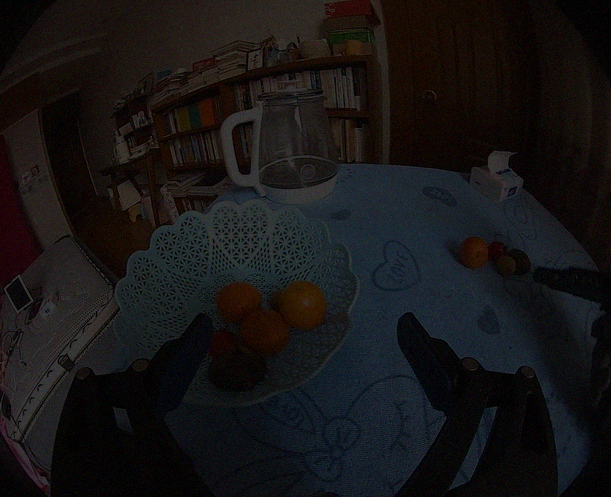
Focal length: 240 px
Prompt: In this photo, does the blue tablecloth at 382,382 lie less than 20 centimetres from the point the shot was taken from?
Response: yes

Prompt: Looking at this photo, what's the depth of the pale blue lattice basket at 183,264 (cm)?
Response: 23.8 centimetres

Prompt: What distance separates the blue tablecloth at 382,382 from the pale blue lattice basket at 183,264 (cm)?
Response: 22.8 centimetres

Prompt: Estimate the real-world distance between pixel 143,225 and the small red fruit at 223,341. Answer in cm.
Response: 260.2 centimetres

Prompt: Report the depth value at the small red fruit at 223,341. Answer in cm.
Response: 17.0 centimetres

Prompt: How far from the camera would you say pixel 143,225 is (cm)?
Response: 212.9 centimetres

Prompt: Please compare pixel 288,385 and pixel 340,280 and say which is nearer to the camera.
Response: pixel 288,385

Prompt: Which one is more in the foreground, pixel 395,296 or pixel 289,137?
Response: pixel 395,296

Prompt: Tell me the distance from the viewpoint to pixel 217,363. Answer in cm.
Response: 13.8 centimetres

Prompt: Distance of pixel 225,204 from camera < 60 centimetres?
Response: yes

